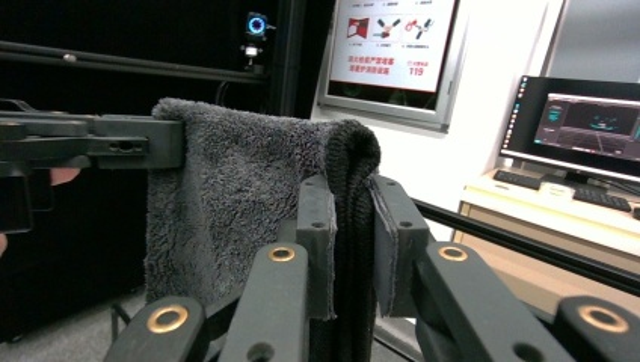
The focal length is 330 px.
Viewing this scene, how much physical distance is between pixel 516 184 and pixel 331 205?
4.606ft

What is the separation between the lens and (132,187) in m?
1.203

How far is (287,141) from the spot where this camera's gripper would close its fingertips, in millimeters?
36

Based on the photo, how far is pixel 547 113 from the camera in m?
1.363

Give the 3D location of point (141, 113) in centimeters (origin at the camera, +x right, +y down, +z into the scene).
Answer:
(-59.2, -22.3, 108.5)

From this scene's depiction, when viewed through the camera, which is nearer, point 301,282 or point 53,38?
point 301,282

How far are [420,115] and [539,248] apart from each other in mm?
634

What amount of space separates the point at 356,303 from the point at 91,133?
142 millimetres

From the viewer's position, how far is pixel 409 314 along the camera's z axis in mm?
82

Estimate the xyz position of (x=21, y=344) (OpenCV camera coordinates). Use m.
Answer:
(-1.099, 0.606, 1.208)

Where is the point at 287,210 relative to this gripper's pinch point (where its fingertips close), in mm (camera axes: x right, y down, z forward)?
(-21, 5, 15)

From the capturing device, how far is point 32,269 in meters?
1.075

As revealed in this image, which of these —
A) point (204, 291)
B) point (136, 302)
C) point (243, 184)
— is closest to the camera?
point (243, 184)

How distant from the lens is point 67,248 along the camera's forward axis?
1.125 meters

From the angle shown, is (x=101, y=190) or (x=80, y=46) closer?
(x=80, y=46)

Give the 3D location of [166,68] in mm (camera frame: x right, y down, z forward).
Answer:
(-484, -356, 1035)

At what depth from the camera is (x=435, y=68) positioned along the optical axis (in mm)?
1201

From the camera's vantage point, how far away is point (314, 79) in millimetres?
1359

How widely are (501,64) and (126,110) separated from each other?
137.9cm

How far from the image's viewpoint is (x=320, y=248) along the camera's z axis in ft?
0.253

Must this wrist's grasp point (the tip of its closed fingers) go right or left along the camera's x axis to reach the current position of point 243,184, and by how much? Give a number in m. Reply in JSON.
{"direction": "left", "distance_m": 0.043}

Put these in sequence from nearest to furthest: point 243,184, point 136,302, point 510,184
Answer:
point 243,184, point 510,184, point 136,302

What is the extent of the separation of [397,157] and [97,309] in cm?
145.2

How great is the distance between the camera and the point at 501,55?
1.263 metres

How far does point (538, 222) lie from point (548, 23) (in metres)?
1.025

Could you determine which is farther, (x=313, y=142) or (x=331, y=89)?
(x=331, y=89)

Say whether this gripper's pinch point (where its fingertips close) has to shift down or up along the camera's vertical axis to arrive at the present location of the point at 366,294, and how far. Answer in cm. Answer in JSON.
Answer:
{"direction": "down", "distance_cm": 2.7}
